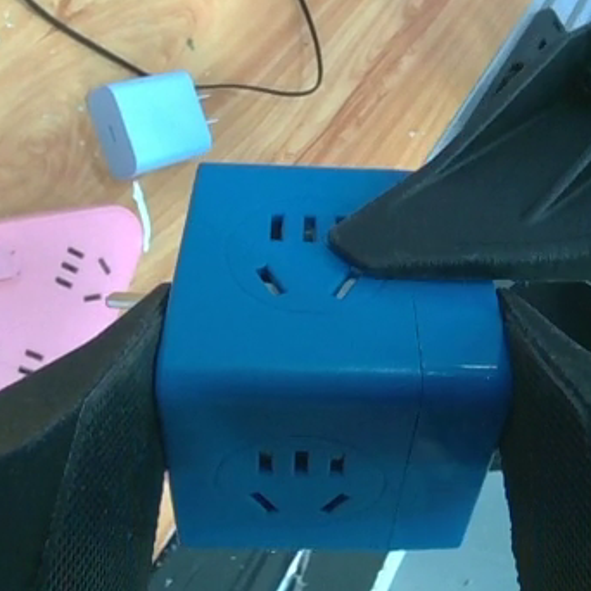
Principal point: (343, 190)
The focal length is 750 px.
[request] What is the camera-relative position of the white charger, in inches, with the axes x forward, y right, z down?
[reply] (13.1, -3.4, -1.3)
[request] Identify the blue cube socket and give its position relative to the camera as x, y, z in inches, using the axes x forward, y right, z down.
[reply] (4.6, -0.1, 1.1)
